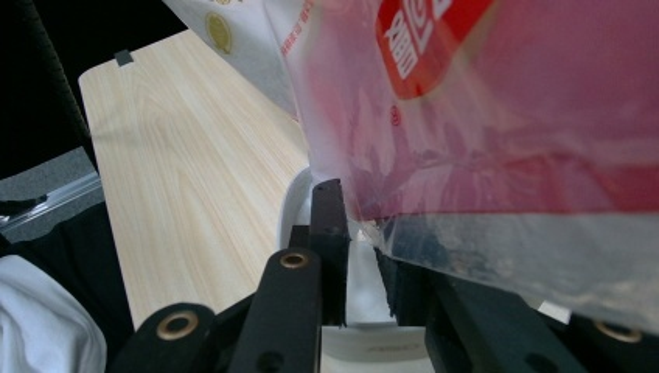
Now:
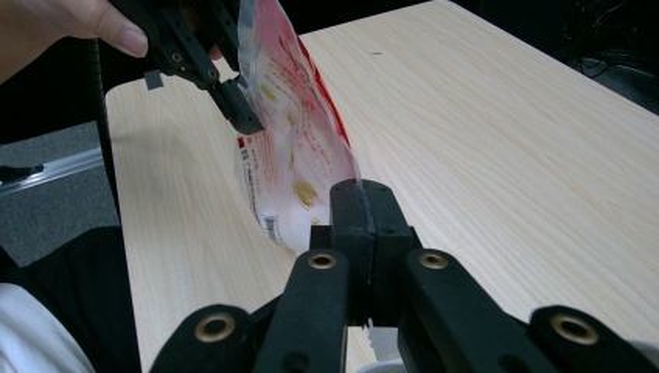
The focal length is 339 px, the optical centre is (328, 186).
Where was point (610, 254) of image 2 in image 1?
hidden
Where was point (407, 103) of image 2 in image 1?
hidden
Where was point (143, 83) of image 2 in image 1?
[114, 62]
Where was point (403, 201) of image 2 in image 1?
hidden
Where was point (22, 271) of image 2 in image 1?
[20, 243]
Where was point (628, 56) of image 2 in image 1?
out of view
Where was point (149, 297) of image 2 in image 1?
[134, 228]
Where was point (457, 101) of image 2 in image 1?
hidden
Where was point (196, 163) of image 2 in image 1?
[171, 117]
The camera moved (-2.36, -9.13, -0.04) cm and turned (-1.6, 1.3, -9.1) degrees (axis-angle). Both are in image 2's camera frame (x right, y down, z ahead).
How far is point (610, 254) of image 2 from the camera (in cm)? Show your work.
Match in image 1: hidden, so can't triangulate
Depth ≈ 29.1 cm
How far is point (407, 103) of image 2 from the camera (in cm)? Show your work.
Match in image 1: hidden, so can't triangulate
Depth ≈ 43.0 cm
